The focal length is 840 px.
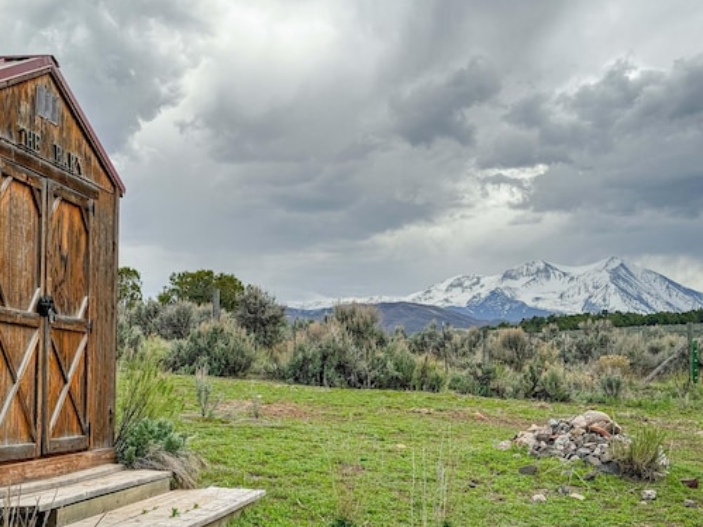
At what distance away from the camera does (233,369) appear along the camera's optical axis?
21147 mm

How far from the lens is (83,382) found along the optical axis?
8.19m

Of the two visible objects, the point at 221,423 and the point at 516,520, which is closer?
the point at 516,520

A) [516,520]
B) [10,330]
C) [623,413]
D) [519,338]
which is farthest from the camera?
[519,338]

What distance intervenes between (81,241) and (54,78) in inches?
62.3

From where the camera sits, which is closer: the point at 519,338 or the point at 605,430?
the point at 605,430

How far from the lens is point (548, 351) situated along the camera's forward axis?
1064 inches

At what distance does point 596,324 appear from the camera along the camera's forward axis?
39009mm

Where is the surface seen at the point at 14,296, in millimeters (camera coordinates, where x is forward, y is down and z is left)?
(6934, 277, 2815)

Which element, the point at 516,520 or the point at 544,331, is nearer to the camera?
the point at 516,520

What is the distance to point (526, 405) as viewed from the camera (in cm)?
1893

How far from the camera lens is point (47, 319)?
7416 mm

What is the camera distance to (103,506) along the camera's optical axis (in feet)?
22.6

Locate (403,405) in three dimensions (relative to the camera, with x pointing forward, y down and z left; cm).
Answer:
(1718, 289, -106)

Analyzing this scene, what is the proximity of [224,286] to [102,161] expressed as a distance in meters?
36.5

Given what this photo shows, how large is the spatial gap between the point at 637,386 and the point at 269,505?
16919 millimetres

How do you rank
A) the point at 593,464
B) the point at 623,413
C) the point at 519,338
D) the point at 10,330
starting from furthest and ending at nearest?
the point at 519,338, the point at 623,413, the point at 593,464, the point at 10,330

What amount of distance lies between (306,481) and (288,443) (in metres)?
2.16

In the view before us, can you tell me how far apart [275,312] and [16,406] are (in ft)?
64.3

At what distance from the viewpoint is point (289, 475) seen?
31.2 ft

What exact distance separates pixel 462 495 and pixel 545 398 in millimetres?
12280

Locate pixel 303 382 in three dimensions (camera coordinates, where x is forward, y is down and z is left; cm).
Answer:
(2090, 297, 119)

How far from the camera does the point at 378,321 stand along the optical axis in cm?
2499
